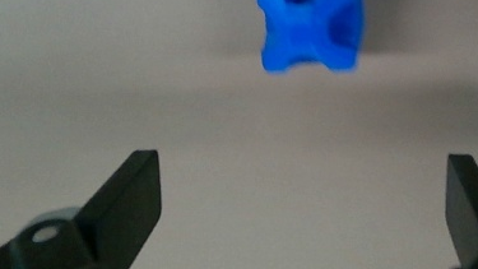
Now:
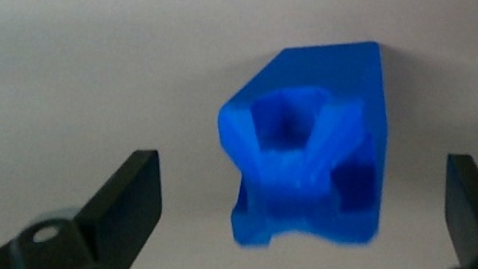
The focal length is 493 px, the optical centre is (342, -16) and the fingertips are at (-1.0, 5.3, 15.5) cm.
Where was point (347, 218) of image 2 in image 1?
[338, 50]
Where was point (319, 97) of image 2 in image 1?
out of view
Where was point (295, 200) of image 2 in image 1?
[306, 35]
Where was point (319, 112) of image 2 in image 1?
out of view
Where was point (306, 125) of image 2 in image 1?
out of view
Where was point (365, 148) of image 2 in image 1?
[350, 13]
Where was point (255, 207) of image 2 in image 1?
[281, 38]
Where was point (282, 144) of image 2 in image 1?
[298, 1]
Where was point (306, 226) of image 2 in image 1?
[312, 55]
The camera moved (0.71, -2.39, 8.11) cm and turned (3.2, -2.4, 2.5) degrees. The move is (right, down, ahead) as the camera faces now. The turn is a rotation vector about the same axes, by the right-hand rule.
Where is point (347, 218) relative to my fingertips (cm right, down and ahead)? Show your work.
Match in image 1: (338, 50)
Lens distortion: small
With the camera's turn undone = (338, 50) rotated by (-3.2, 2.4, -2.5) degrees = (362, 78)
Disparity in y = 78 - 218 = -140 px
Pixels from centre = 78 - (-16) = 94 px
Depth = (focal length * move down - pixels from centre * move ahead) / disparity = (493 * (-2.39) - 94 * 8.11) / (-140) = (-1178.27 - 762.34) / (-140) = -1940.61 / (-140) = 13.9 cm
Right of the camera = (x - centre x) * depth / focal length = (347 - 342) * 13.9 / 493 = 0.1 cm
Down from the camera = (y - centre y) * depth / focal length = (218 - (-16)) * 13.9 / 493 = 6.6 cm
Offset = (right, down, depth) - fingertips = (0.1, 6.6, 13.9) - (-1.0, 5.3, 15.5) = (1.1, 1.3, -1.6) cm
Between the fingers? maybe
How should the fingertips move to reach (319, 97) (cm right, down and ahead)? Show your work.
Match in image 1: out of view, so can't triangulate
Depth by eye ≈ 14.7 cm
Right of the camera = (x - centre x) * depth / focal length = (319 - 342) * 14.7 / 493 = -0.7 cm
Down from the camera = (y - centre y) * depth / focal length = (97 - (-16)) * 14.7 / 493 = 3.4 cm
Offset = (right, down, depth) - fingertips = (-0.7, 3.4, 14.7) - (-1.0, 5.3, 15.5) = (0.3, -1.9, -0.8) cm
Between the fingers? no
